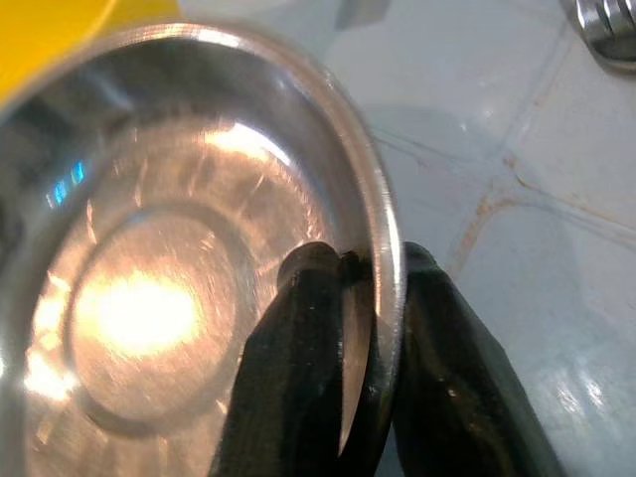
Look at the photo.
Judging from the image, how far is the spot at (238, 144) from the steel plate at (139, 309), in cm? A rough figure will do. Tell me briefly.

Roughly 6cm.

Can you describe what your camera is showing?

Two dark gripper fingers are on either side of the rim of a shiny metal bowl on a pale, stained surface, with something yellow in one corner and part of a metal utensil in another.

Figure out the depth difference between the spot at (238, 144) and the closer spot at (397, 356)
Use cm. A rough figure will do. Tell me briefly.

Estimated 6cm.

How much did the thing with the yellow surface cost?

I can't tell what it cost from a photo.

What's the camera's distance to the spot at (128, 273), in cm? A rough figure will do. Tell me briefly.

14cm or so.

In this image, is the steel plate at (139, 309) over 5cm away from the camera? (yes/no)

yes

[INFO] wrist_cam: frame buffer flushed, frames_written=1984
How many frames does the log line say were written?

The log line says 1984 frames were written.

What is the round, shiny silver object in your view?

A metal bowl

